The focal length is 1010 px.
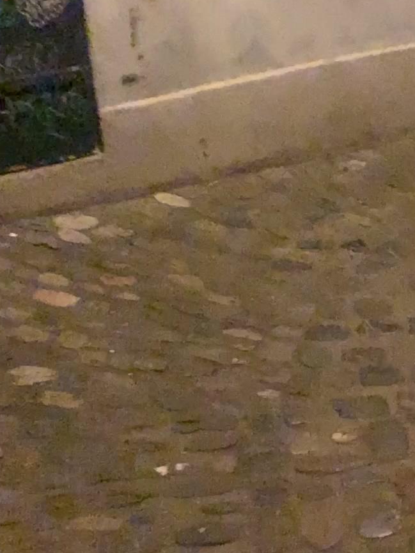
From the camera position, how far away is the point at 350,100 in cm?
351

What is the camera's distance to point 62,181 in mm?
3124

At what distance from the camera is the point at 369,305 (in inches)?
99.4

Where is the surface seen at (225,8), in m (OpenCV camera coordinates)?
(0.06, -0.85, 3.19)

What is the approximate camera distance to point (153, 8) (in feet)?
10.1

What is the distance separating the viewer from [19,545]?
1.87m

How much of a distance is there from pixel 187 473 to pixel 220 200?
4.35 ft

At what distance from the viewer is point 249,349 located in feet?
7.88

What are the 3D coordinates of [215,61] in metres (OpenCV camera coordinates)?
(0.03, -0.69, 3.23)

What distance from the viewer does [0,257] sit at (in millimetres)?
2872

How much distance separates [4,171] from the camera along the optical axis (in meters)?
3.02

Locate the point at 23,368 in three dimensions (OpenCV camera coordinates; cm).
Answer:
(-42, 21, 237)

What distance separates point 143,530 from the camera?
1881 millimetres
